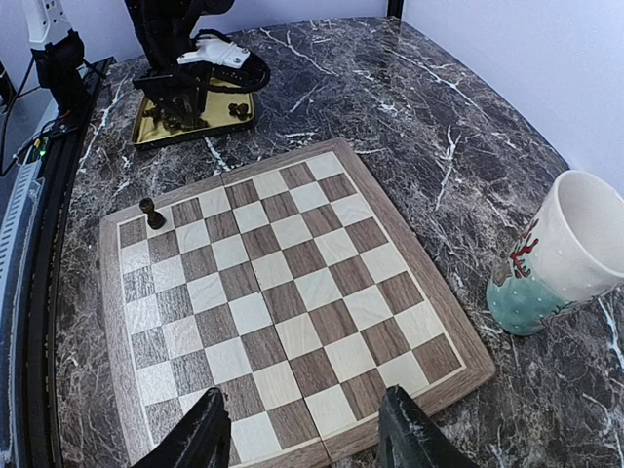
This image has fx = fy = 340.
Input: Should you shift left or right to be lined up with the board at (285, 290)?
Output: left
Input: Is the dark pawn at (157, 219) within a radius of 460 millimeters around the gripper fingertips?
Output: yes
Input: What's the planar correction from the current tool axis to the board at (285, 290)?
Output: left by 15 millimeters, then down by 68 millimeters
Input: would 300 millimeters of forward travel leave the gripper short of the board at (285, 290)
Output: no
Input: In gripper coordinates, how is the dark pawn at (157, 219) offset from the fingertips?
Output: left by 141 millimeters, then down by 30 millimeters, then forward by 216 millimeters
